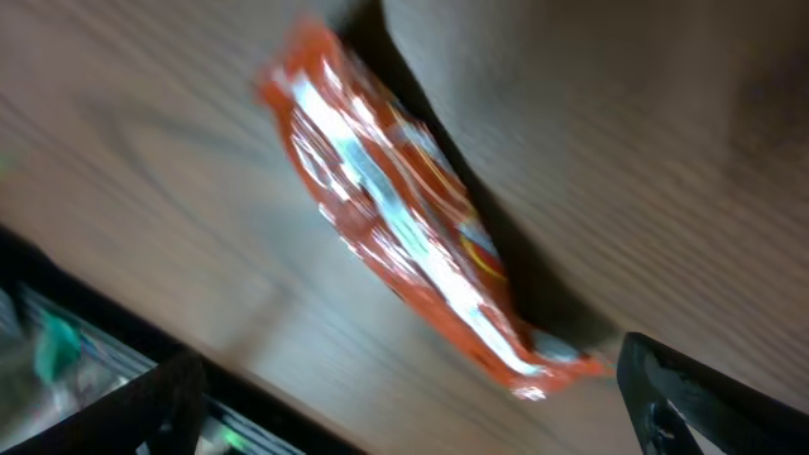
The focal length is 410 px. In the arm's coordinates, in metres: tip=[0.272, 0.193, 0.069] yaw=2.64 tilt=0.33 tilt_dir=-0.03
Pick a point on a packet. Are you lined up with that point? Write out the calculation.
Packet: pixel (405, 253)
Spot straight below the gripper: (451, 237)
Error right in the picture ≈ -0.016 m
Error up in the picture ≈ -0.008 m
Picture right, in the arm's axes = (cos(yaw), sin(yaw)) = (cos(2.64), sin(2.64)) = (-0.877, 0.481)
Picture up, in the arm's axes = (-sin(yaw), cos(yaw)) = (-0.481, -0.877)
Move = error right × picture right + error up × picture up = -0.016 × (-0.877, 0.481) + (-0.008) × (-0.481, -0.877) = (0.018, -0.001) m
New position = tip + move = (0.272, 0.193) + (0.018, -0.001) = (0.290, 0.192) m
Length of the move = √(0.018² + (-0.001)²) = 0.018 m
Lined up (within 0.02 m)? 0.018 < 0.02, so yes
